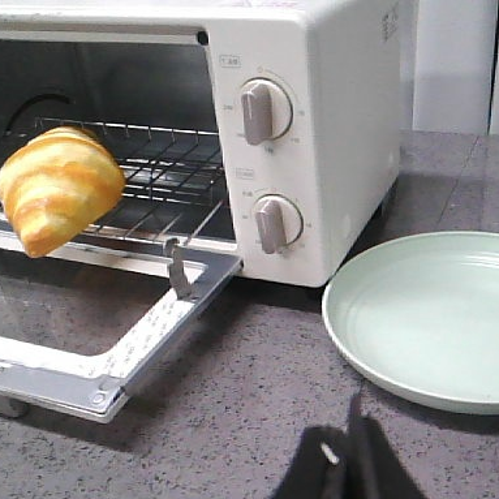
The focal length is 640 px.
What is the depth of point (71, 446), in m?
0.37
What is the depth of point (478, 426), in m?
0.37
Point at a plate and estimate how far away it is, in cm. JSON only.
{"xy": [464, 322], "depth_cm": 44.5}
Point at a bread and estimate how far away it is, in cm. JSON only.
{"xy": [63, 181], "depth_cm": 41.7}
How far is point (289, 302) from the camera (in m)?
0.48
